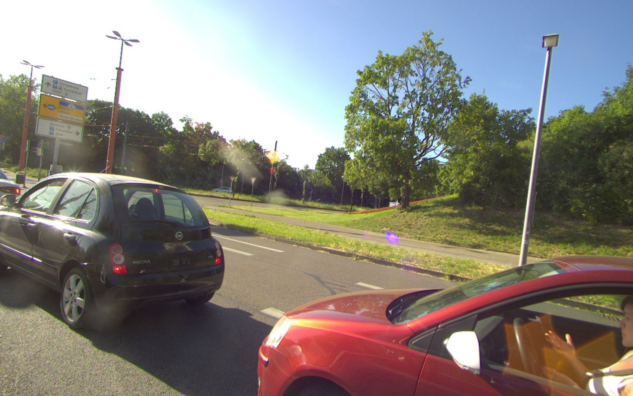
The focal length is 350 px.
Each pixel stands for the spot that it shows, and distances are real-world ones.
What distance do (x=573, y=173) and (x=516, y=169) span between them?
2666 millimetres

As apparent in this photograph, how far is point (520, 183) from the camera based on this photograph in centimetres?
1957

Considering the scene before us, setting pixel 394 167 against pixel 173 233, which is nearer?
pixel 173 233

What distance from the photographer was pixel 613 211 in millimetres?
16292

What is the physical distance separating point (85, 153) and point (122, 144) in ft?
23.6

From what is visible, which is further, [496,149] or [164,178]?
[164,178]

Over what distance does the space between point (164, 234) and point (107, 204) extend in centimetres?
63

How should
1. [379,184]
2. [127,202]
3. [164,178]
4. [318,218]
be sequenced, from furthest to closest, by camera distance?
[164,178] → [379,184] → [318,218] → [127,202]

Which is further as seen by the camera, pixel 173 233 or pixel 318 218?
pixel 318 218

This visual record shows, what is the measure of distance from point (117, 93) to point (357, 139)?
843 inches

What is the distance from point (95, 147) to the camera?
2469 inches

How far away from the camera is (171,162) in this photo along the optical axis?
72.3 metres

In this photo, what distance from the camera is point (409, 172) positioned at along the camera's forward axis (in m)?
24.3

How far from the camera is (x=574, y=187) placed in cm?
1808

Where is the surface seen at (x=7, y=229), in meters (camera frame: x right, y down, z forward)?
(-3.92, 0.39, 4.43)

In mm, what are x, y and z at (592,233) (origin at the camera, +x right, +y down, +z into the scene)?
(12555, 1557, 15798)

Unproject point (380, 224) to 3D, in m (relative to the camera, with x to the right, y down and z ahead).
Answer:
(4.07, 1.66, 22.23)

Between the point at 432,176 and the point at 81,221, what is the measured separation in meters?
19.1

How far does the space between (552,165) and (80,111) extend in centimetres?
2726

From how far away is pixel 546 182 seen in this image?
18.8 meters

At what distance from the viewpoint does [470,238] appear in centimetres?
1707

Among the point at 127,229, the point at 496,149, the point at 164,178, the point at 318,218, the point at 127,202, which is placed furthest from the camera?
the point at 164,178

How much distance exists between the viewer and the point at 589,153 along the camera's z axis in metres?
19.3
